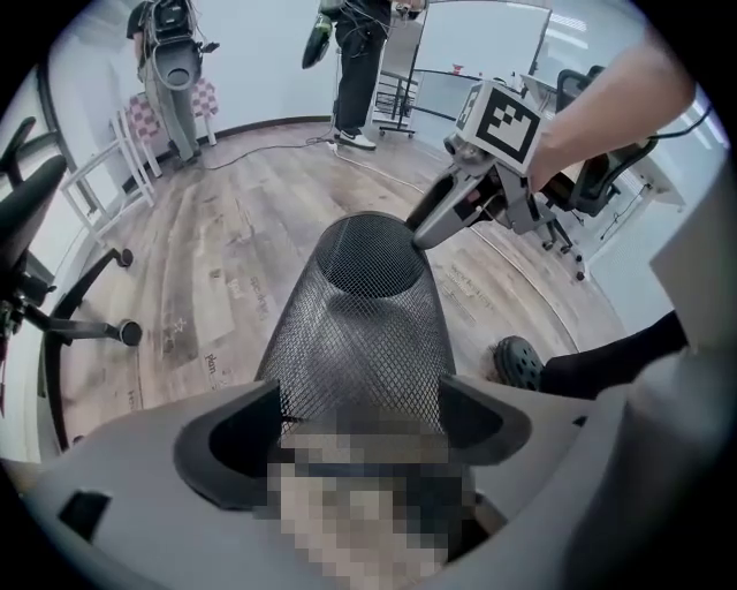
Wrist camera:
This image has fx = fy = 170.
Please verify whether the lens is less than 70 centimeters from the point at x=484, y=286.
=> Yes.
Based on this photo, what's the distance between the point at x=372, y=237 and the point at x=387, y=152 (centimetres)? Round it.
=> 144 centimeters.
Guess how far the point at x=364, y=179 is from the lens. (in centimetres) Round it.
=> 75 centimeters.
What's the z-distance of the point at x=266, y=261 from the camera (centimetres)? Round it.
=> 41 centimeters.
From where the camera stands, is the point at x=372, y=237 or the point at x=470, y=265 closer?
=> The point at x=372, y=237.
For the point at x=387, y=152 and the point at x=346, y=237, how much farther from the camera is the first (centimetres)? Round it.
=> 96 centimeters.
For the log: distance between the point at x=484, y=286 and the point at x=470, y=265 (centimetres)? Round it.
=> 8 centimeters.
